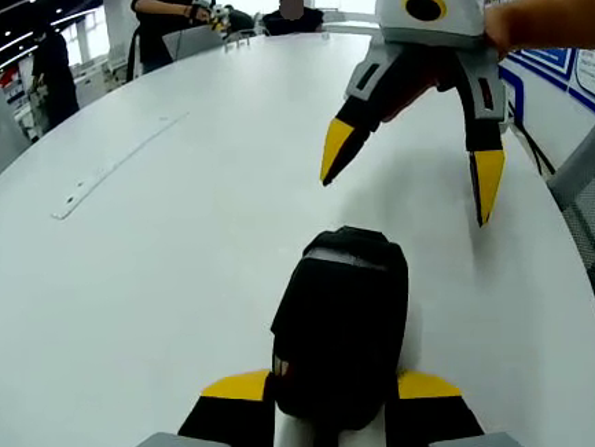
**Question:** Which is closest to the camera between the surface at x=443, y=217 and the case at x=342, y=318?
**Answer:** case at x=342, y=318

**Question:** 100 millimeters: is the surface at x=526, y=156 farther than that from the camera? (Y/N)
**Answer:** Y

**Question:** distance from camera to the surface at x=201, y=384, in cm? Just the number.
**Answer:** 14.6

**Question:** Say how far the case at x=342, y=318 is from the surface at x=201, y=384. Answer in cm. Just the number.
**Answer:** 11.2

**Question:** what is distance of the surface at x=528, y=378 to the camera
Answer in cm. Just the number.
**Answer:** 12.0

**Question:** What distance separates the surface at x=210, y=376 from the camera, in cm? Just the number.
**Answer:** 15.0

